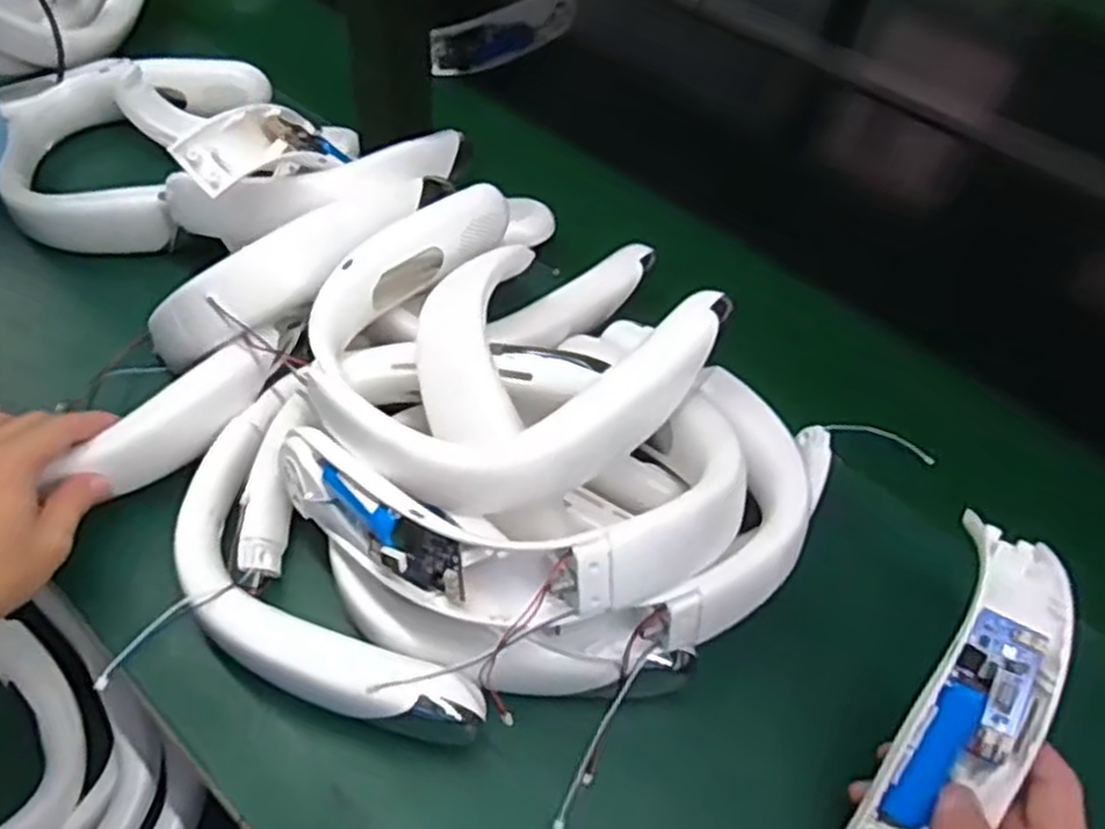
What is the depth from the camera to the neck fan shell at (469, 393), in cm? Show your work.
Edge pixels: (331, 274), (661, 428)
Physical size across the view ≈ 19.7 cm
Apparent size = √((661 − 331)² + (428 − 274)²) = 364 px
Focal length ≈ 860 px
Distance from the camera = focal length × physical size / apparent size = 860 × 19.7 / 364 = 46.5 cm
